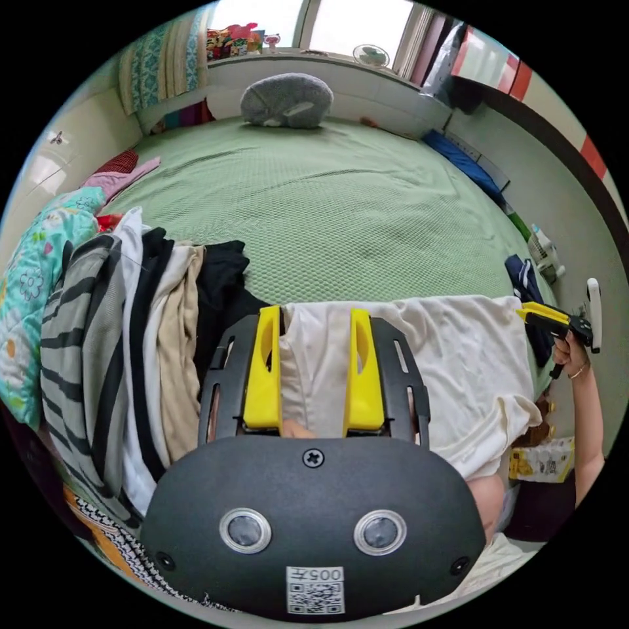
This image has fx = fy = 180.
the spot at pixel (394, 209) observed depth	306 mm
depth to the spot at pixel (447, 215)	344 mm
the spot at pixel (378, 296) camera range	224 mm
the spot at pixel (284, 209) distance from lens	261 mm
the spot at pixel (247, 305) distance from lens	179 mm
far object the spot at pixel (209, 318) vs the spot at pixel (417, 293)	The spot at pixel (417, 293)
